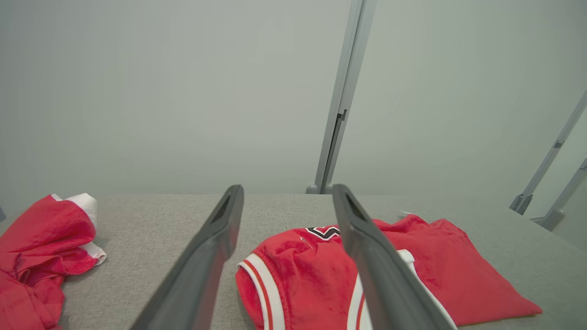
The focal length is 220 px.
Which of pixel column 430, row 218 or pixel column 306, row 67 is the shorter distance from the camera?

Pixel column 430, row 218.

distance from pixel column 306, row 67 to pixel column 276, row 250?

20.8 inches.

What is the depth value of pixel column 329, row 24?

22.3 inches.

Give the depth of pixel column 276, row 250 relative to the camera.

8.9 inches.

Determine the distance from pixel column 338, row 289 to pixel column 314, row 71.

22.0 inches.

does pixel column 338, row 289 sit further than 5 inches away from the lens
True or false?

True.

